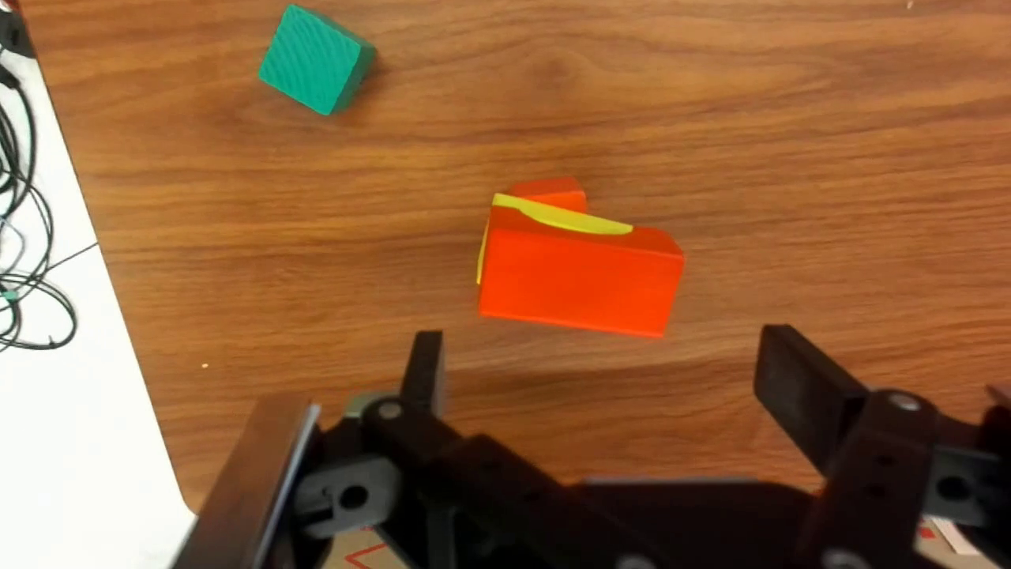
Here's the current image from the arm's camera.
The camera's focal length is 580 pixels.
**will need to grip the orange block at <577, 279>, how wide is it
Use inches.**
1.1 inches

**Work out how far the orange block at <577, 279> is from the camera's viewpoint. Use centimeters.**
17.2 centimeters

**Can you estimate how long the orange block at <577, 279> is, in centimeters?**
5.8 centimeters

